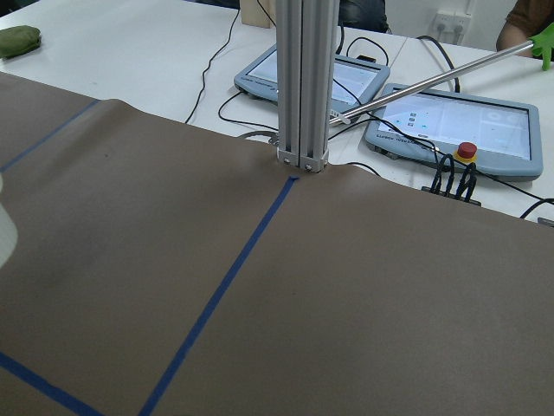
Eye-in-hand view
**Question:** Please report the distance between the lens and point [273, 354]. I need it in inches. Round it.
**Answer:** about 15 inches

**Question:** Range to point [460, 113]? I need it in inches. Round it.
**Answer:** about 31 inches

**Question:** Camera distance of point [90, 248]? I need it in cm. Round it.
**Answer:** about 48 centimetres

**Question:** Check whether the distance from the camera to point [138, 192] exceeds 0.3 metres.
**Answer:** yes

